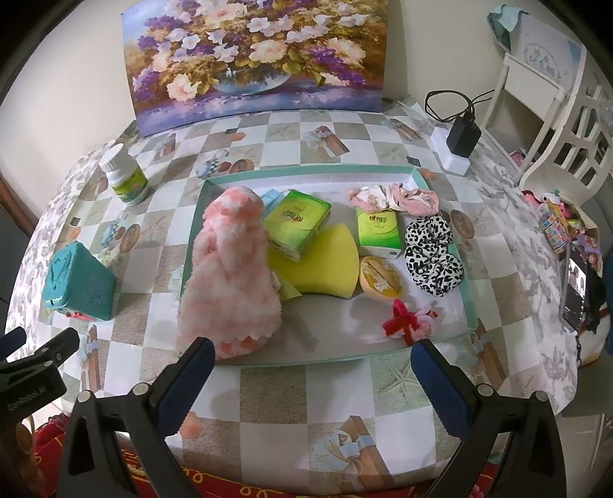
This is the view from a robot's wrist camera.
From where the picture was taken, the surface at (274, 438) is about 0.170 metres away.
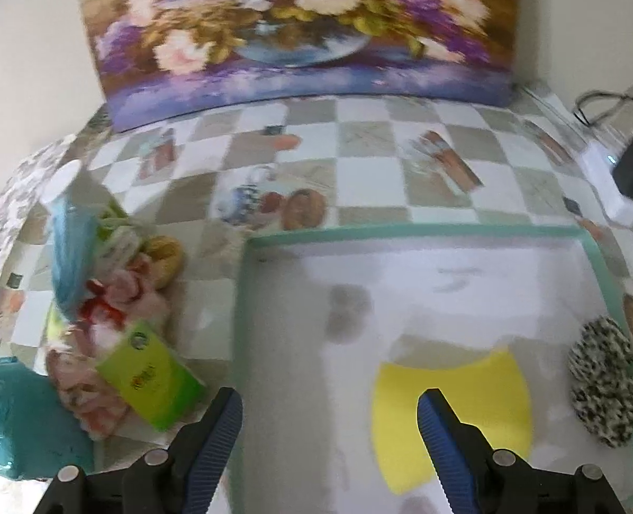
From where the picture was taken, the surface at (110, 97) is about 0.390 metres away.
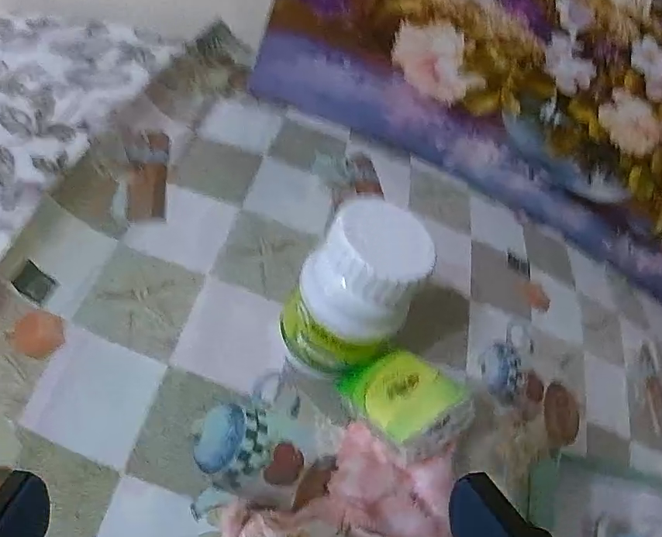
From where the picture was taken, the surface at (67, 335) is about 0.233 metres away.
